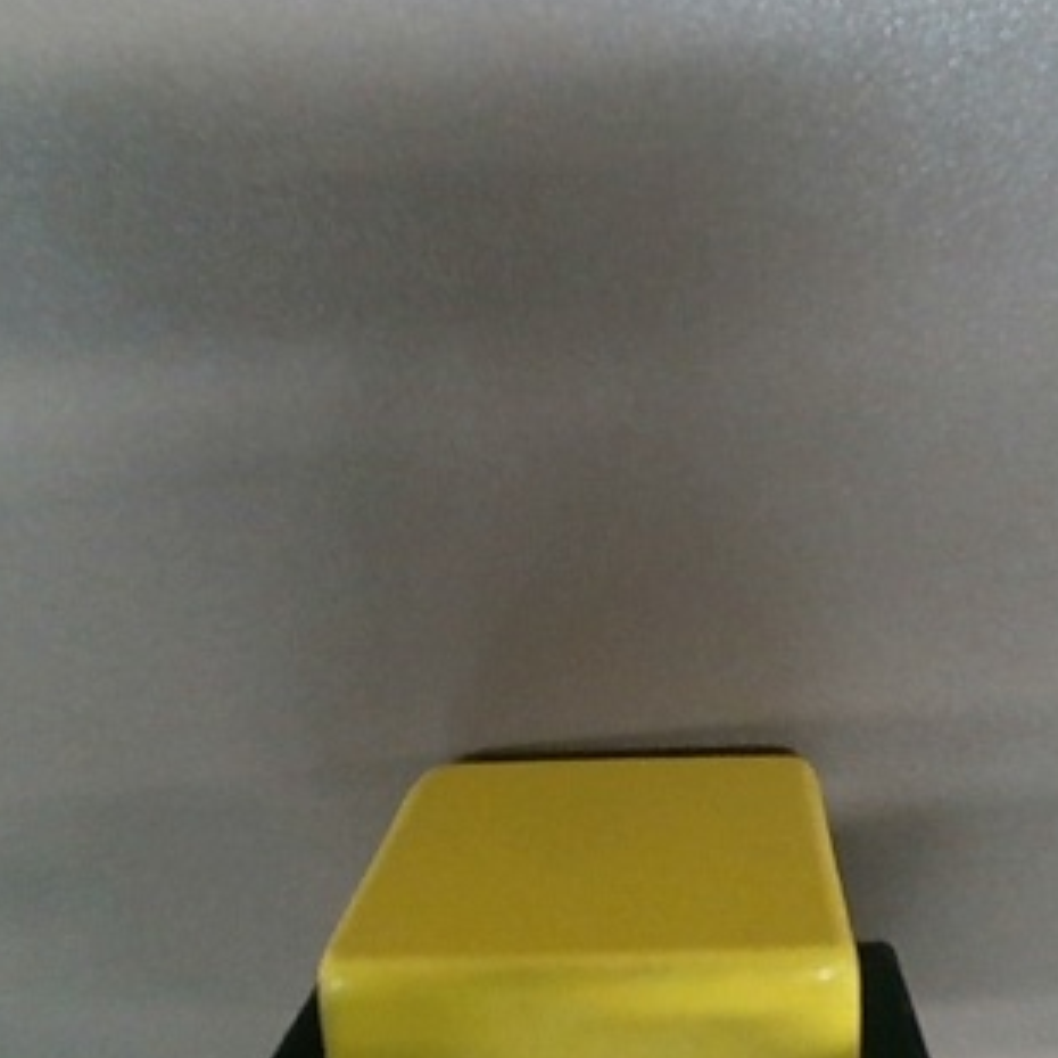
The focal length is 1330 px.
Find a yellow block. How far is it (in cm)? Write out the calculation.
Position in the image: (592, 974)
Edges: (329, 1047), (858, 1047)
Size in pixels = 858 - 329 = 529 px
True size ≈ 5.1 cm
Depth = focal length × true size / size in pixels = 1330 × 5.1 / 529 = 12.8 cm
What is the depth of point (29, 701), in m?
0.165
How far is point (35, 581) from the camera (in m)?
0.160
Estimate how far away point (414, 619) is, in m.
0.162
